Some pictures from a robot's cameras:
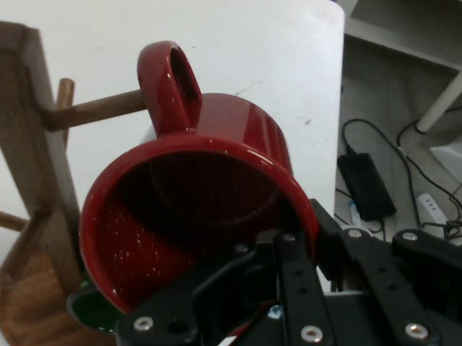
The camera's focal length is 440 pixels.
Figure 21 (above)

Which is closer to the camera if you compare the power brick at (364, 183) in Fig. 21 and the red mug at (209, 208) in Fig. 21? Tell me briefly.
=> Closer: the red mug
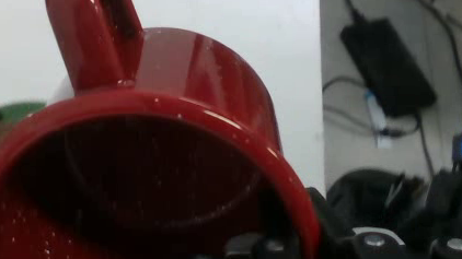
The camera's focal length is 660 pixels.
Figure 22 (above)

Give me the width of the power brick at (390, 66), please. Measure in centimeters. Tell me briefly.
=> About 9.6 cm across.
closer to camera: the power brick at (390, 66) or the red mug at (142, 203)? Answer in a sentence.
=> That would be the red mug.
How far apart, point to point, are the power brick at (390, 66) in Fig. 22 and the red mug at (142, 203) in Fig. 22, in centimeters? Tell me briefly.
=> Around 100.9 cm.
